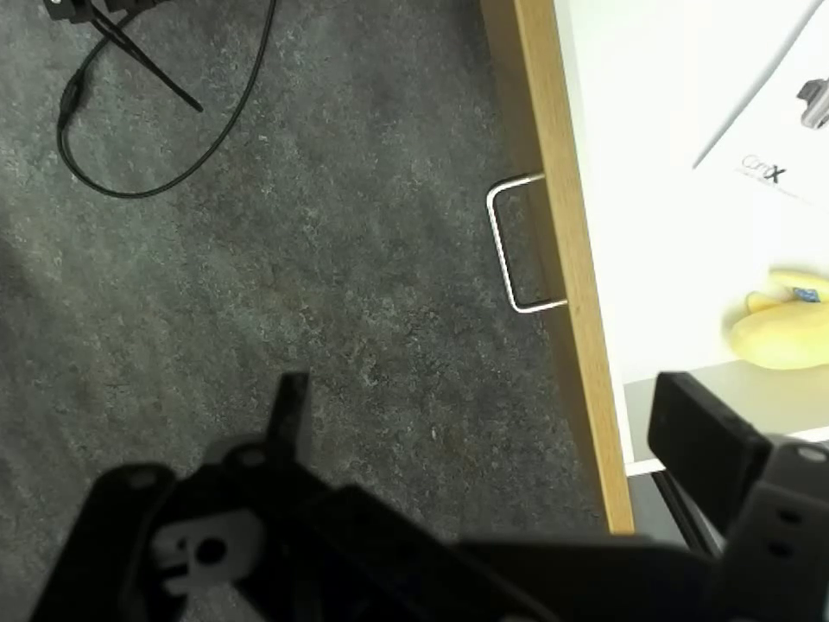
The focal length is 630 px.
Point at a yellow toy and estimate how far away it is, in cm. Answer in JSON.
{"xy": [806, 338], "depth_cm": 45.1}
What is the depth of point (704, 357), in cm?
51.9
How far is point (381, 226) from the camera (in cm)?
132.0
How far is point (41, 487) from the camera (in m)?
1.865
